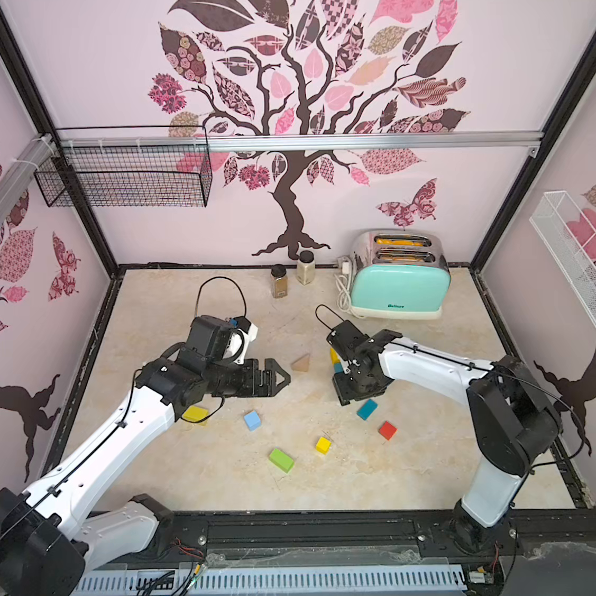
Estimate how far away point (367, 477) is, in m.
0.833
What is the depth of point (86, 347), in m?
1.107
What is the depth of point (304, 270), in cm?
114.4
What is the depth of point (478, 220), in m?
1.165
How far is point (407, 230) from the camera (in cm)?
118.6
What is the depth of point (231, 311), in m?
1.133
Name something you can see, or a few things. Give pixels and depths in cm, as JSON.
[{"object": "red cube block", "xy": [387, 429], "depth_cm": 89.6}, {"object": "small yellow cube block", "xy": [323, 445], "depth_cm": 85.7}, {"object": "mint green toaster", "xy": [397, 275], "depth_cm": 99.4}, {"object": "green rectangle block", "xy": [281, 458], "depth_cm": 84.3}, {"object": "white toaster power cord", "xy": [345, 265], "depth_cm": 108.9}, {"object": "pale spice jar", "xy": [306, 265], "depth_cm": 113.3}]
